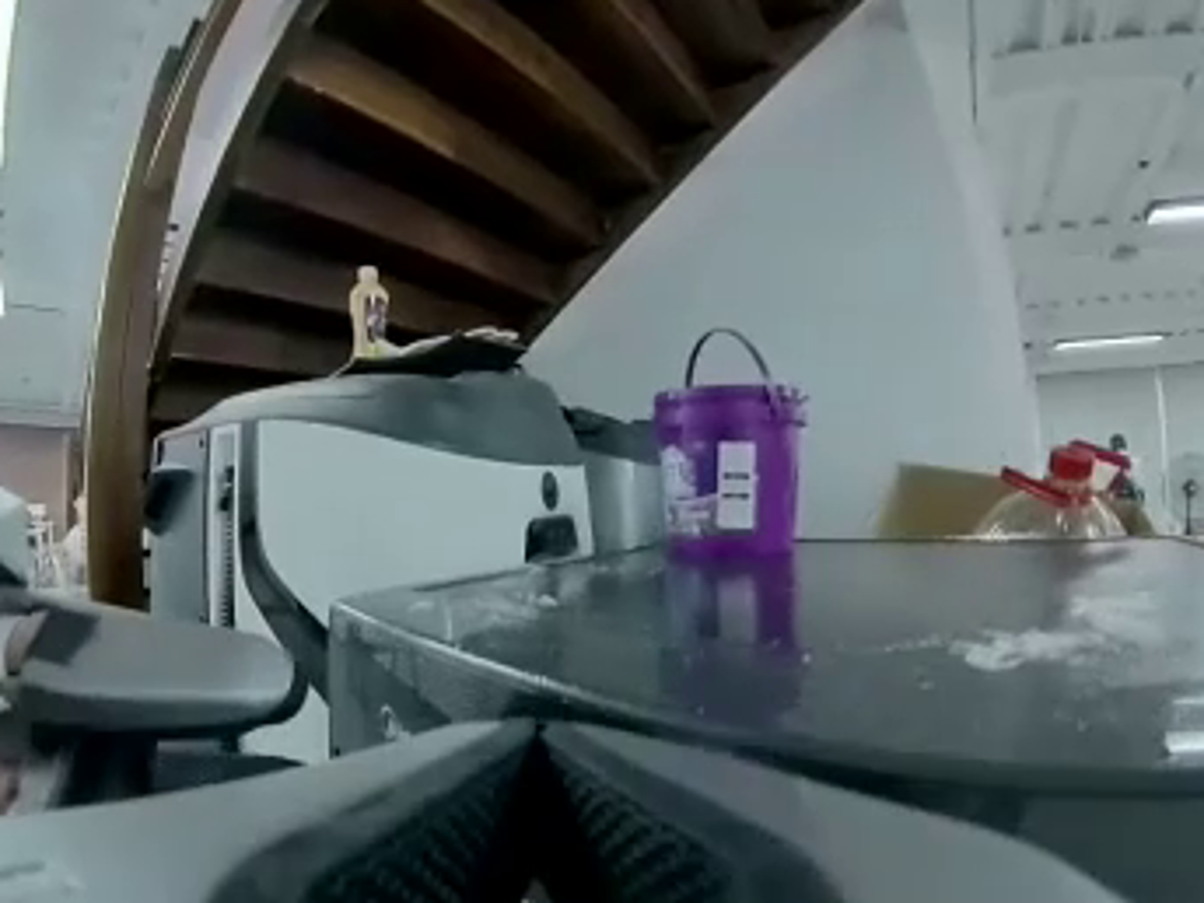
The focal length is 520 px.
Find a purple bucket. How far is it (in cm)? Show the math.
Pixel: (726, 439)
Edge pixels: (663, 446), (796, 446)
Apparent size = 796 - 663 = 133 px
Actual size ≈ 13.4 cm
Depth = focal length · actual size / apparent size = 520 · 13.4 / 133 = 52.4 cm
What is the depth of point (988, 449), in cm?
115.7
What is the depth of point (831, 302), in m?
1.387
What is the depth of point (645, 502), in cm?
119.9
